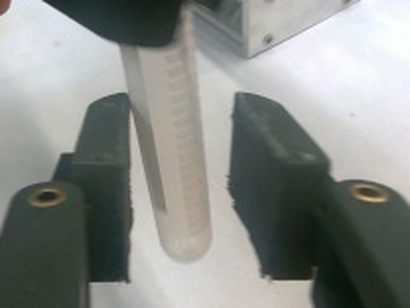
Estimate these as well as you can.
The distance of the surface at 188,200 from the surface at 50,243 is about 58 millimetres.
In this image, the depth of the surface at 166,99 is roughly 98 millimetres.
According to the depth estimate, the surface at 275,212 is 82 millimetres from the camera.
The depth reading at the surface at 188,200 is 114 millimetres.
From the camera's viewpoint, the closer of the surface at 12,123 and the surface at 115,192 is the surface at 115,192.
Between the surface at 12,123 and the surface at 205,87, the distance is 125 millimetres.
